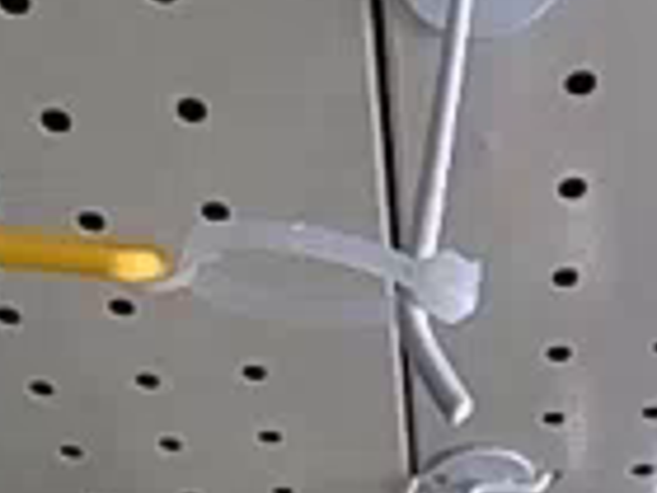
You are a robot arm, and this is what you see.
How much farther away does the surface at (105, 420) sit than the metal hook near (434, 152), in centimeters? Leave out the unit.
13.0
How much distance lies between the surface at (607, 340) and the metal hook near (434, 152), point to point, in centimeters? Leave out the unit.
12.6
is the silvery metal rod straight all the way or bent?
it's bent near its lower end.
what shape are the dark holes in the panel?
round, looking a bit oval
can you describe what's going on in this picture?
it's a slightly blurry close-up of grey perforated panels with a dark seam between them. a silvery metal rod sticks out in front, with a piece of translucent whitish plastic at it. a yellow stick-like thing comes in from the left, next to the plastic.
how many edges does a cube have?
twelve
